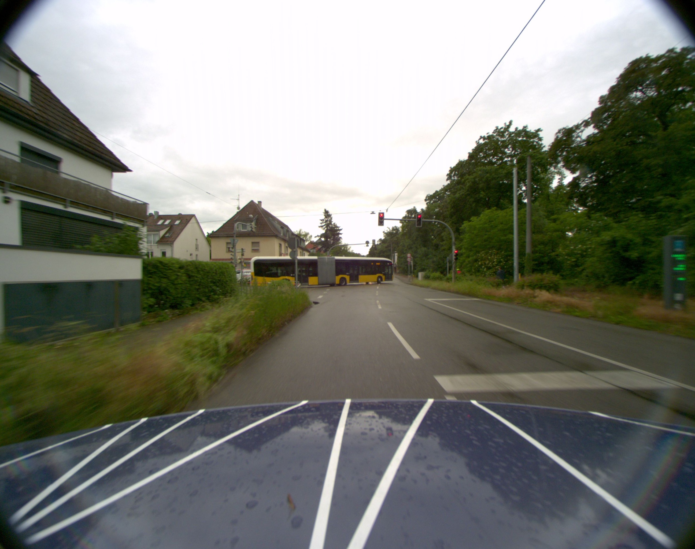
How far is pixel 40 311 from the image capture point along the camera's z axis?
15.1 ft

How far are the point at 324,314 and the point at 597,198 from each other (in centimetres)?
2102

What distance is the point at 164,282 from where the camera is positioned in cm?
787

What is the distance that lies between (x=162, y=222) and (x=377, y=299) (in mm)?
43241

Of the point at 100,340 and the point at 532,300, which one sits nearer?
the point at 100,340

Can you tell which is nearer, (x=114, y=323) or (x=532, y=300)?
(x=114, y=323)

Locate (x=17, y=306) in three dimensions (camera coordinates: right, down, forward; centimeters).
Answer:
(-584, 52, 430)

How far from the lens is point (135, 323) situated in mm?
6654

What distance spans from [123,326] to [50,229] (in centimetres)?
591

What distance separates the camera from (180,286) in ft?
28.0

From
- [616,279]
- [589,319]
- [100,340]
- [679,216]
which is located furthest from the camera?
[616,279]

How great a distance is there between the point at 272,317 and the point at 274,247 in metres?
33.0

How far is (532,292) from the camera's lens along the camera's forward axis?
1086 cm

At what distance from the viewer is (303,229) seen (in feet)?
238

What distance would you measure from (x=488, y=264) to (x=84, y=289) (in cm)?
2695

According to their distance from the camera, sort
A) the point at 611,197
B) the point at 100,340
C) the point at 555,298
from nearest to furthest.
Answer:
the point at 100,340 → the point at 555,298 → the point at 611,197

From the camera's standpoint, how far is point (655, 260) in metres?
11.3

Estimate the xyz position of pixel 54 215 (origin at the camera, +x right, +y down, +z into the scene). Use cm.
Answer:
(-1037, -216, 858)

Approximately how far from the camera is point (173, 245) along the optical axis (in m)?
37.8

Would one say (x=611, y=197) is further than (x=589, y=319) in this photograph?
Yes

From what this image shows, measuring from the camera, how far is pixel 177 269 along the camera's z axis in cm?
848

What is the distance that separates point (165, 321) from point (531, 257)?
2382cm

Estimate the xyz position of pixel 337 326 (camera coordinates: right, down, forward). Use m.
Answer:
(-0.37, 1.54, 7.66)
